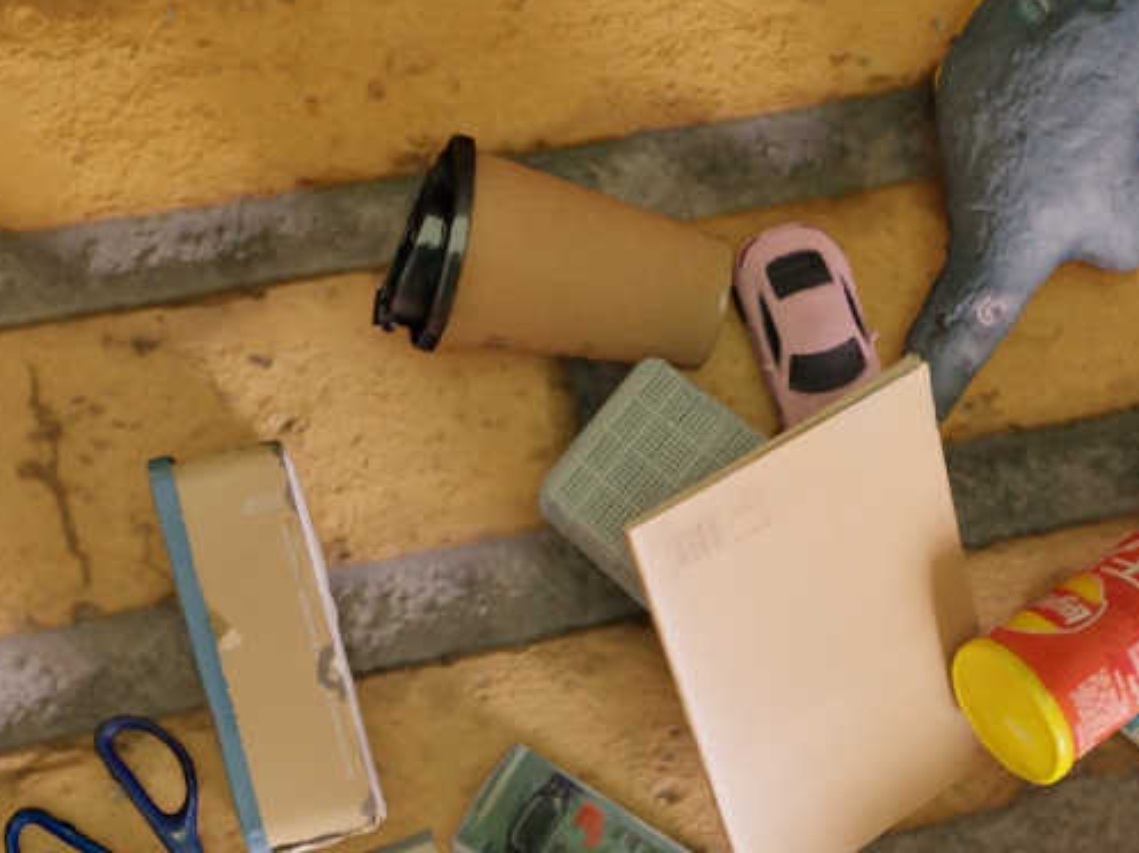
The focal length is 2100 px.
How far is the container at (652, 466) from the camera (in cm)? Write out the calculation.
Opposite edges: (706, 391), (583, 556)
Physical size across the line of sight ~ 9.0 cm
Size in pixels = sqrt((706 - 583)**2 + (556 - 391)**2) = 206 px
Distance = focal length * physical size / size in pixels = 2100 * 9.0 / 206 = 91.7 cm
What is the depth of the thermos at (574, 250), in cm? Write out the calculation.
Opposite edges: (403, 227), (713, 350)
Physical size across the line of sight ~ 14.4 cm
Size in pixels = sqrt((713 - 403)**2 + (350 - 227)**2) = 334 px
Distance = focal length * physical size / size in pixels = 2100 * 14.4 / 334 = 90.5 cm
